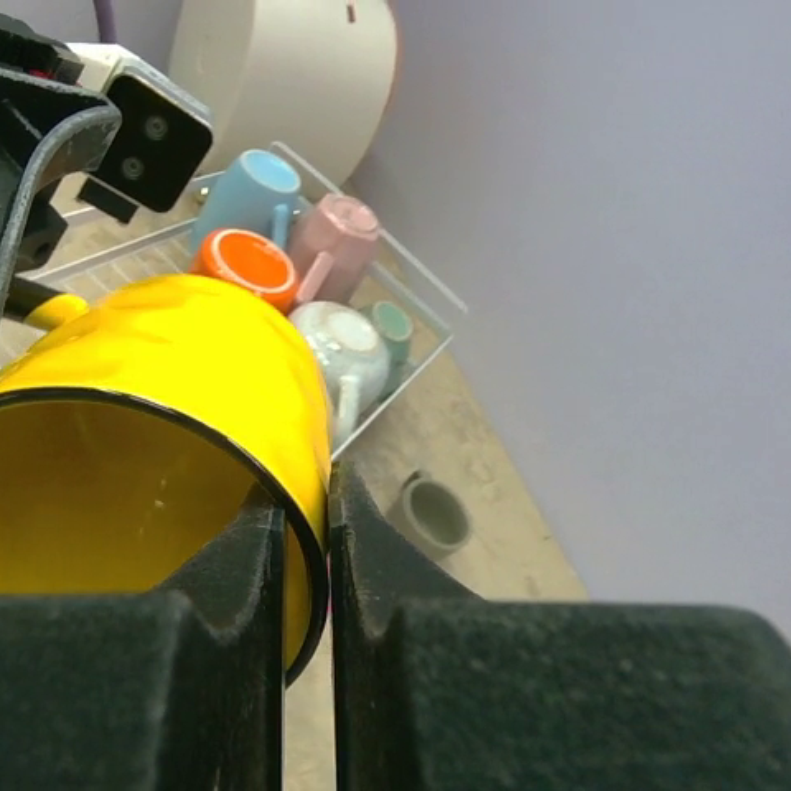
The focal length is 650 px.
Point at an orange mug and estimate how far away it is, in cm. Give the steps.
Location: (236, 256)
Edge pixels: (203, 243), (299, 286)
Apparent span = √((299 − 203)² + (286 − 243)²) = 105 px
True span ≈ 8.1 cm
Distance = focal length × true span / apparent span = 650 × 8.1 / 105 = 50.1 cm
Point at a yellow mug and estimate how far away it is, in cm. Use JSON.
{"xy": [81, 470], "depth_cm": 17.2}
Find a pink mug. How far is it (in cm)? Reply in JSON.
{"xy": [335, 238], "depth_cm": 55.2}
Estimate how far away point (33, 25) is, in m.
0.739
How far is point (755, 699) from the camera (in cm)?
3.1
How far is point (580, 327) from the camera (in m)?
0.666
